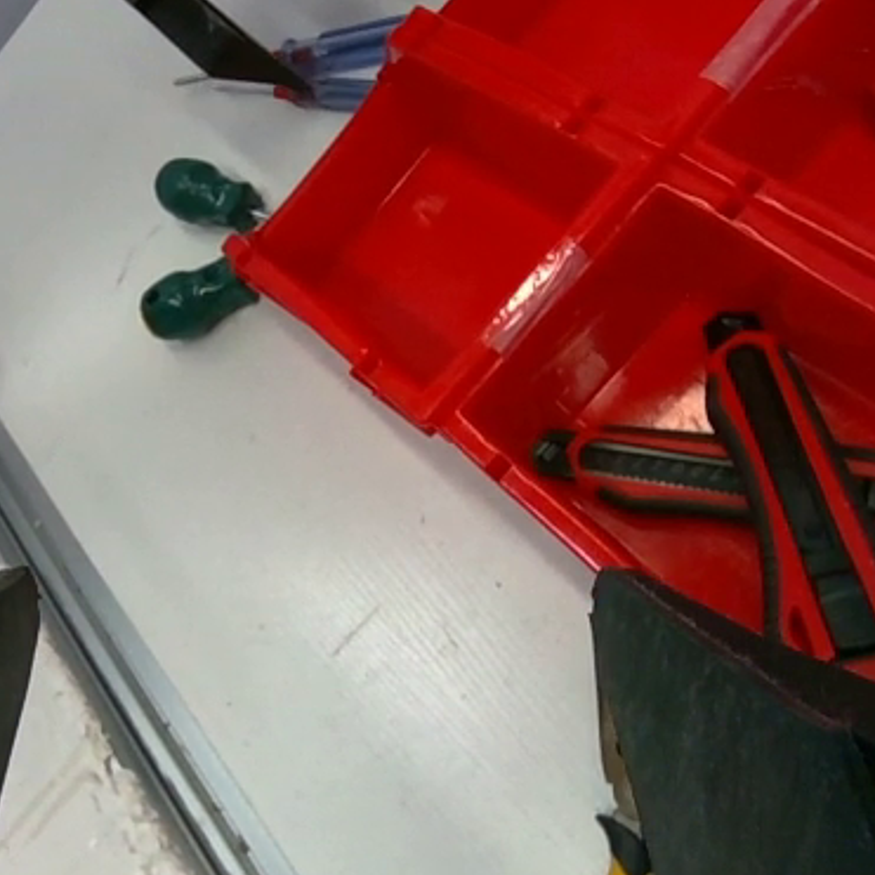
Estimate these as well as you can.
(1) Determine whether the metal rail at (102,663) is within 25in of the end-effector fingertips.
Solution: yep
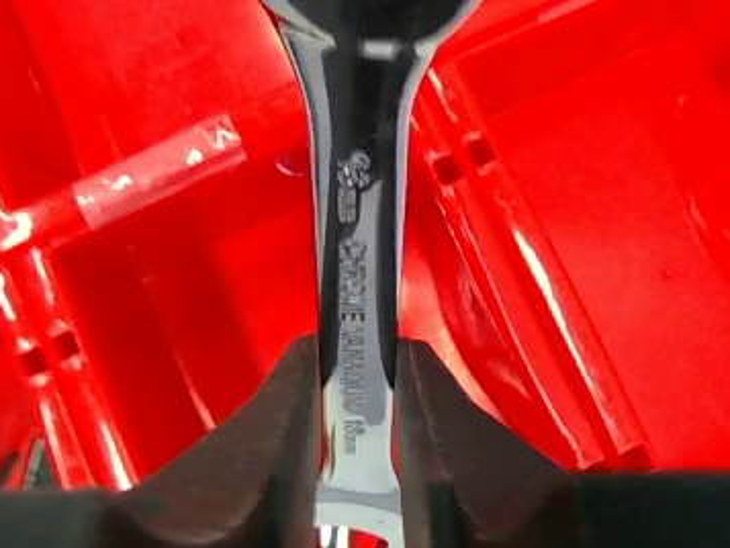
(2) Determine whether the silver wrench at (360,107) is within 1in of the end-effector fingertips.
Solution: nope
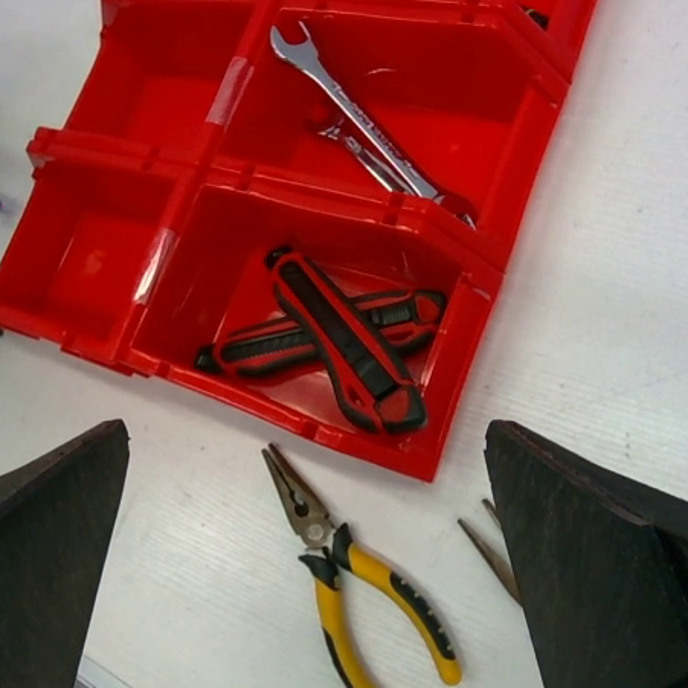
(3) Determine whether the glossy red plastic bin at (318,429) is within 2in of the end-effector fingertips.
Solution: nope
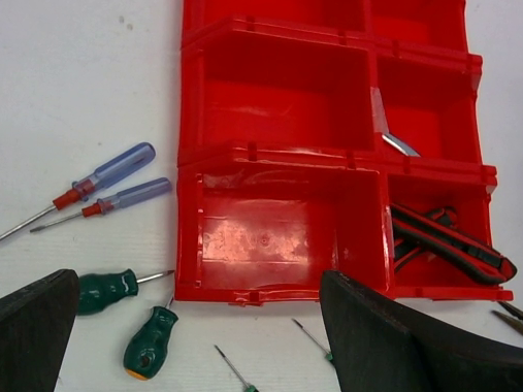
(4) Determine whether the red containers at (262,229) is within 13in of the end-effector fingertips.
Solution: yep
